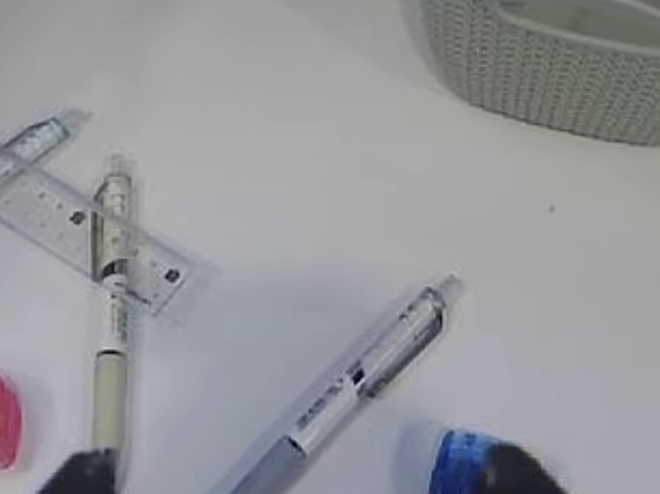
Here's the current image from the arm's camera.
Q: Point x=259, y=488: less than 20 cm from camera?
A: No.
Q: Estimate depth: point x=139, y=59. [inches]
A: 19.4 in.
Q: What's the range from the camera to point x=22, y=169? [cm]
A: 45.5 cm.
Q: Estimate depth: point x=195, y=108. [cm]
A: 47.9 cm.
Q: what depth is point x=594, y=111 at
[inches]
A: 17.2 in.
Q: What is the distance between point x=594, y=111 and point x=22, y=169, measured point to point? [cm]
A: 24.3 cm.
